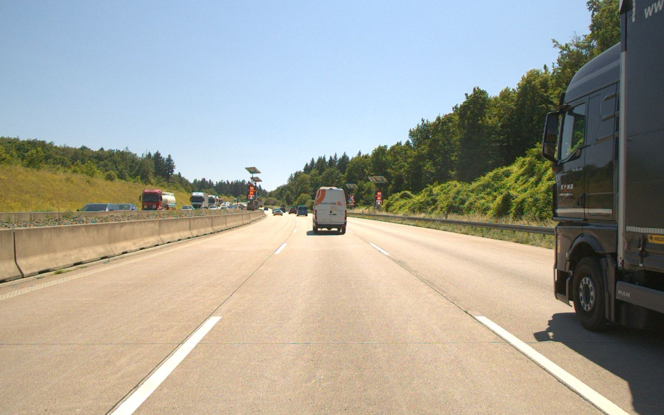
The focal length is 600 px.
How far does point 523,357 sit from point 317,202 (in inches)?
1111

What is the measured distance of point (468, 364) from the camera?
5.88 m

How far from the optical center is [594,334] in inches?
284

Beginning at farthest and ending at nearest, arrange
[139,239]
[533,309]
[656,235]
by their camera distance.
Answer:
[139,239] > [533,309] > [656,235]

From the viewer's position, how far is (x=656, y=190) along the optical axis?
611 centimetres

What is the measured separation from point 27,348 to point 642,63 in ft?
24.5

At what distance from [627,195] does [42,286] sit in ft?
34.4

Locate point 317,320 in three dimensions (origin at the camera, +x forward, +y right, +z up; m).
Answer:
(8.17, -0.20, -1.47)

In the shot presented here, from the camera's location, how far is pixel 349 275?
1360 cm

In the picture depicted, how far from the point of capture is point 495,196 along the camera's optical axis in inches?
1876

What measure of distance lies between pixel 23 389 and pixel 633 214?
21.0ft

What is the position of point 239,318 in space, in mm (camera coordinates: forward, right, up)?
(8478, -1306, -1493)

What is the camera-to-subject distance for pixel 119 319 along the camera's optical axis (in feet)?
27.2

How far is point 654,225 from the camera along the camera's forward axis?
6218 mm

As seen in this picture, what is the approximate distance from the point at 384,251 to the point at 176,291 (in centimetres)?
1105

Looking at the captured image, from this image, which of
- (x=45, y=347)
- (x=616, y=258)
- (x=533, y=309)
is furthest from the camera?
(x=533, y=309)

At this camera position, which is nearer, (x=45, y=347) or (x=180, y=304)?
(x=45, y=347)

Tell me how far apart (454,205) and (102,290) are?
46252 mm

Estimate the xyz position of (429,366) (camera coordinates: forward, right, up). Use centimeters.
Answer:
(584, 96, -148)

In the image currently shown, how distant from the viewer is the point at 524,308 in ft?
30.3

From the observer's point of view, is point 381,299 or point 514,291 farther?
point 514,291

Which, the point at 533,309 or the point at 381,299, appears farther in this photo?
the point at 381,299

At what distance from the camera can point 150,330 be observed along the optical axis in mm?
7575
